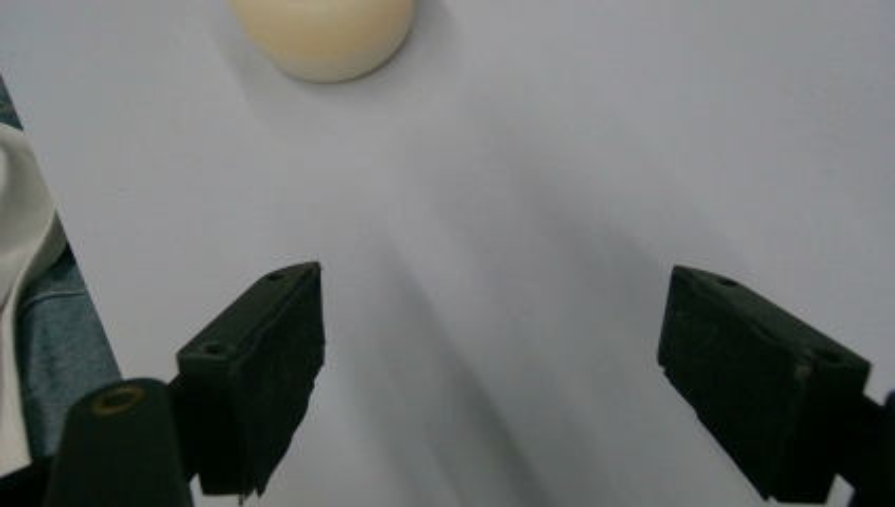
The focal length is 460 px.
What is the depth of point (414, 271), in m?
0.15
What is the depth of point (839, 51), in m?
0.17
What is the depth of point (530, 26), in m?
0.18
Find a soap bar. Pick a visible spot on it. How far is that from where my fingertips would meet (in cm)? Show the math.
Where the fingertips would meet: pixel (483, 280), depth ≈ 11.2 cm
Soap bar: pixel (328, 39), depth ≈ 15.1 cm
Forward = object depth - fingertip depth = 15.1 - 11.2 = 3.9 cm
Right of the fingertips ≈ -4.8 cm
Down from the fingertips ≈ -7.7 cm
Total distance = √(forward² + right² + down²) = √(3.9² + (-4.8)² + (-7.7)²) = 9.9 cm
